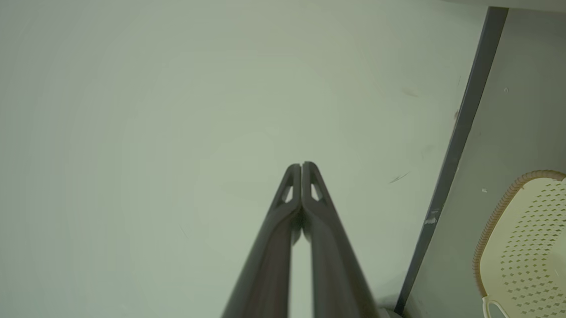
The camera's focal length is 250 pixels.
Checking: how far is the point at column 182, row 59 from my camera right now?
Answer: about 0.492 metres
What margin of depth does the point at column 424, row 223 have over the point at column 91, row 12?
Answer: about 0.196 metres
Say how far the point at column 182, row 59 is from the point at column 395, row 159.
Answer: about 0.515 metres
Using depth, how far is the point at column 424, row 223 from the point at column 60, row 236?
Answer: about 0.909 metres
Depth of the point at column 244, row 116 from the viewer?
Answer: about 0.537 metres
